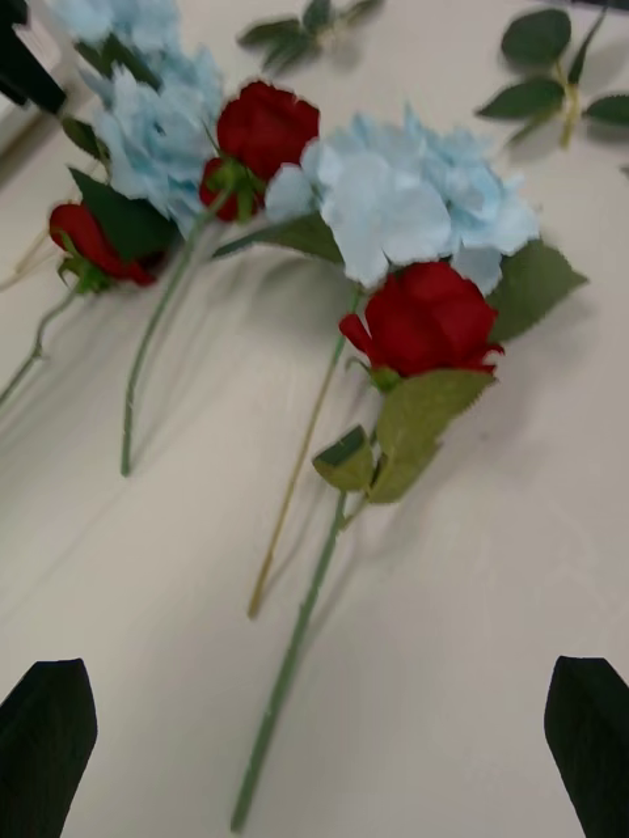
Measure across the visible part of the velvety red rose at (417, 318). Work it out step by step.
Real span ≈ 8.1 cm
Opposite edges: (339, 324), (495, 314)
Span in the image = √((495 − 339)² + (324 − 314)²) = 156 px
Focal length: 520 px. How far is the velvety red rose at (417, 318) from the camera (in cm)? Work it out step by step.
Distance from the camera = focal length × real span / span in the image = 520 × 8.1 / 156 = 27.0 cm
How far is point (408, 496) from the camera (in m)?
0.296
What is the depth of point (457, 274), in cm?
25.7
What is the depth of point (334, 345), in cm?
35.0
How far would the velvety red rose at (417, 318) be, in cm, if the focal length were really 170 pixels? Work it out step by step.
Distance from the camera = focal length × real span / span in the image = 170 × 8.1 / 156 = 8.8 cm
